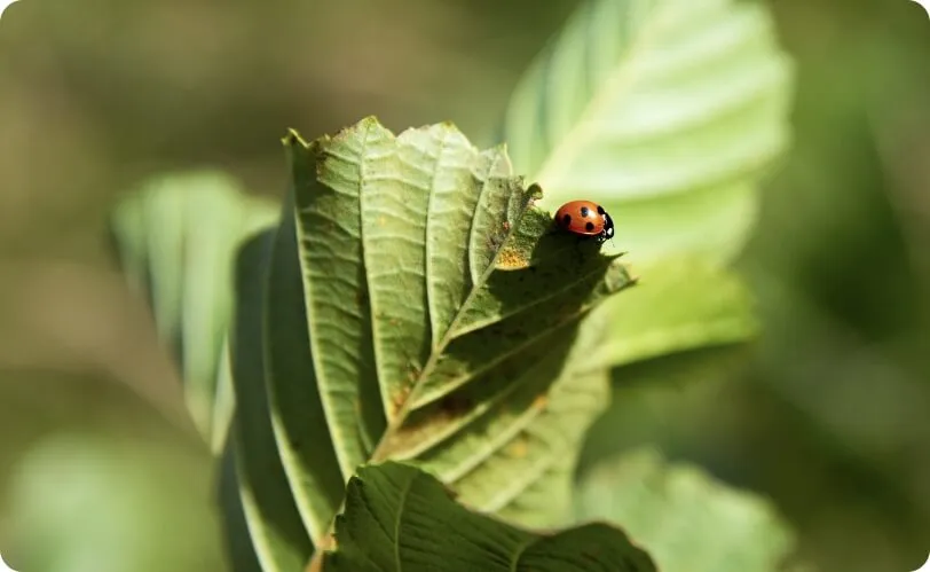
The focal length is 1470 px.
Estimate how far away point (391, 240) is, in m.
0.169
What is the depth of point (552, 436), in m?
0.186
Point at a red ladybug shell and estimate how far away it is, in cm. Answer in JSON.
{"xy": [585, 219], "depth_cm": 16.5}
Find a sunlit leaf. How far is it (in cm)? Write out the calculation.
Position in the image: (436, 321)
Opposite edges: (364, 122), (519, 520)
Span in pixels = √((519 − 364)² + (520 − 122)²) = 427 px
Real span ≈ 5.0 cm
Depth = focal length × real span ÷ span in pixels = 1470 × 5.0 ÷ 427 = 17.2 cm
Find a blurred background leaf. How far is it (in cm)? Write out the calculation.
Position in the image: (190, 274)
Opposite edges: (181, 175), (215, 451)
Span in pixels = √((215 − 181)² + (451 − 175)²) = 278 px
Real span ≈ 4.6 cm
Depth = focal length × real span ÷ span in pixels = 1470 × 4.6 ÷ 278 = 24.3 cm
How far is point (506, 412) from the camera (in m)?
0.182
